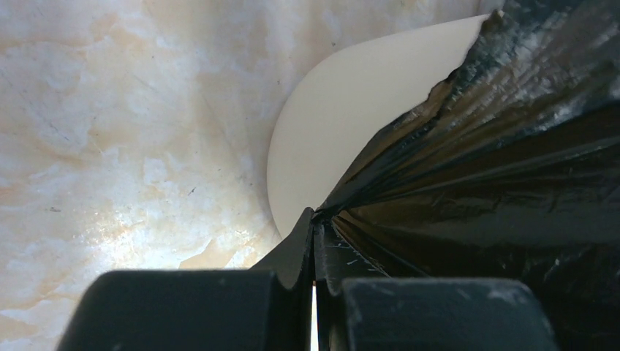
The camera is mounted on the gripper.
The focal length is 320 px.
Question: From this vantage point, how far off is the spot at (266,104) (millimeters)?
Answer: about 238 mm

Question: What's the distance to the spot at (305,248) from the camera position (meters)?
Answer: about 0.096 m

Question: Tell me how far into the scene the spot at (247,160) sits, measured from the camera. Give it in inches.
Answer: about 9.4 in

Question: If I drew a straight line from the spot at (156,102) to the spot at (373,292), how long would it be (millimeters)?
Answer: about 197 mm

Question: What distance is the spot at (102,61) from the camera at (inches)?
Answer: about 6.7 in

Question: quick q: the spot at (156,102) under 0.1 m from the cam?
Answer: no

